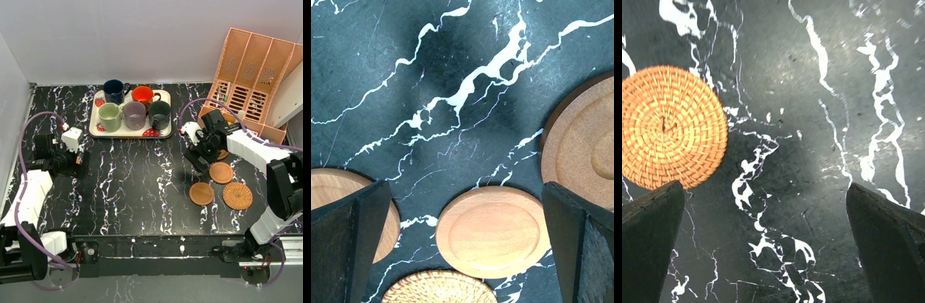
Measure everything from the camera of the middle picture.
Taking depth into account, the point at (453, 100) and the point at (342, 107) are 7 cm apart.
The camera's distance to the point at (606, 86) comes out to 15 cm.
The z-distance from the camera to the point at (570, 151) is 17 cm.
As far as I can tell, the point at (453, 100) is 17 cm from the camera.
